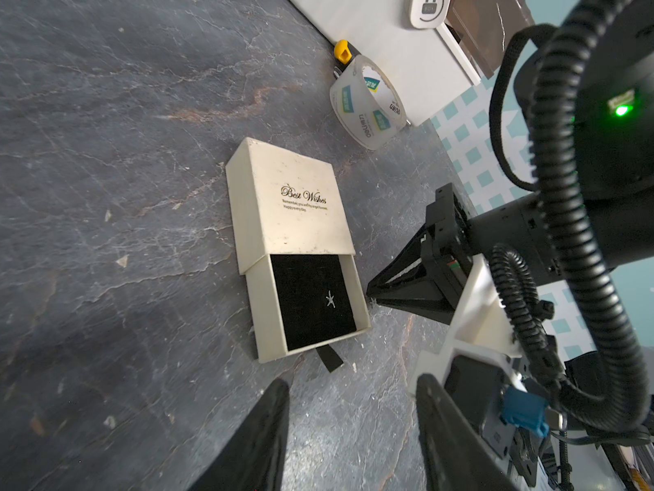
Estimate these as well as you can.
Query: what is distance between the point at (321, 73) and the point at (421, 290)
(Unit: centimeters)
Result: 30.4cm
Query: what is distance between the point at (70, 350) and the point at (169, 248)
(Unit: centimeters)
Result: 5.8cm
Query: what is distance between the point at (325, 258) and the point at (394, 206)
(Unit: centimeters)
Result: 17.9cm
Query: Distance from camera to the point at (270, 441): does it exceed 5.3cm?
Result: Yes
Query: The point at (321, 73) closer than the point at (325, 258)?
Result: No
Query: Is the point at (169, 248) out past 40cm from the camera?
Result: No
